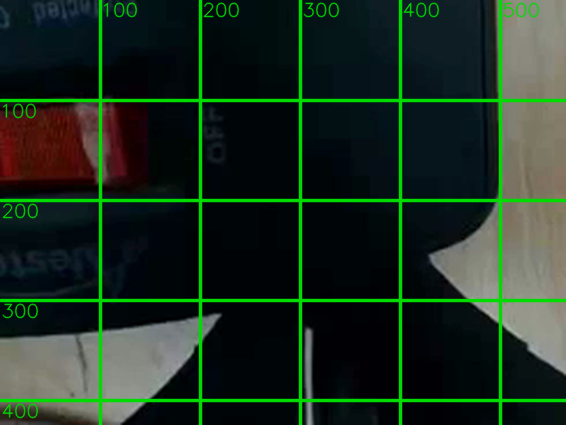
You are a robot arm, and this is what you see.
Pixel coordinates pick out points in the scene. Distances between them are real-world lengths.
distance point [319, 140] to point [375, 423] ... 34 millimeters.
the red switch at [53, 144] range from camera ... 78 millimeters.
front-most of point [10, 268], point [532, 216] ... Point [10, 268].
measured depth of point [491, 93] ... 79 millimeters.
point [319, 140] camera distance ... 80 millimeters.
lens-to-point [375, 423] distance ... 90 millimeters.
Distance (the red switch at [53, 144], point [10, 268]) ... 16 millimeters.
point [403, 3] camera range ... 75 millimeters.
